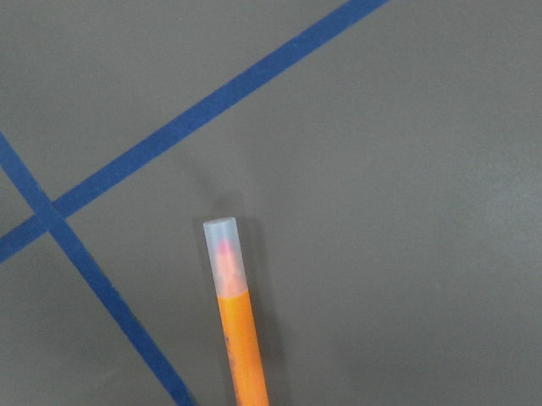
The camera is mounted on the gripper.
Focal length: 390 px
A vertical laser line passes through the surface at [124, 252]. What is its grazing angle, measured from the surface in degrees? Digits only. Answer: 90
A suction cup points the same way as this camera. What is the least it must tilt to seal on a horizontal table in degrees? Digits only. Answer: 7
